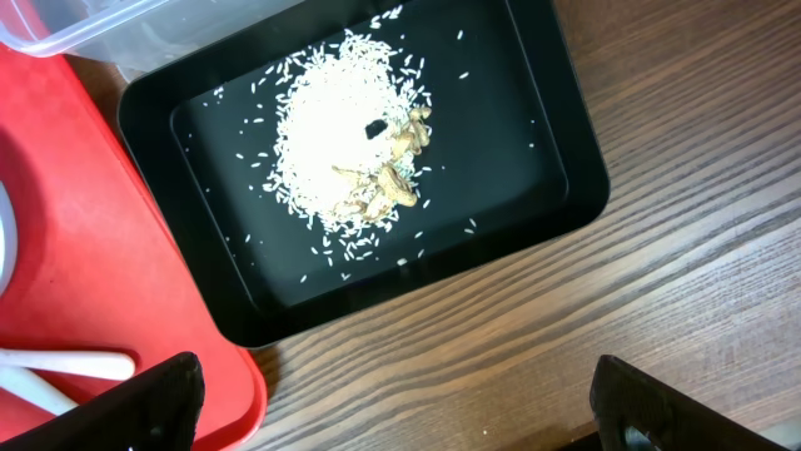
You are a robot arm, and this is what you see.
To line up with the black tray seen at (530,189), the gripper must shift right.
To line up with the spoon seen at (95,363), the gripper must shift left.
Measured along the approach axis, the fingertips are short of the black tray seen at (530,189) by 8 in.
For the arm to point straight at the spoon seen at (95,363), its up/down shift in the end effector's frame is 6 in down.
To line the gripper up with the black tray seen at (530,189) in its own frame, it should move 4 in right and 1 in down.
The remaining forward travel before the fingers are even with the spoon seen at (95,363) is 6 in.
